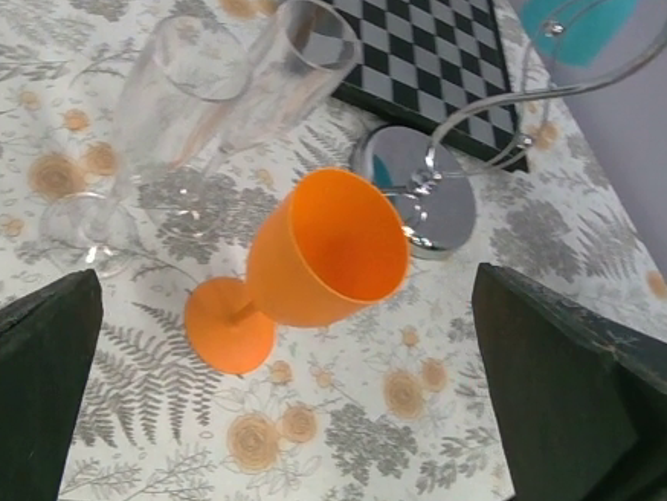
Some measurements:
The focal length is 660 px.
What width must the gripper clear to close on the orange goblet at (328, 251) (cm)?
6.7 centimeters
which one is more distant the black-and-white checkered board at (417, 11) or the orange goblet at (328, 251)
the black-and-white checkered board
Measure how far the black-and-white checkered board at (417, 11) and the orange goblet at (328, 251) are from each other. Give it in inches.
18.6 inches
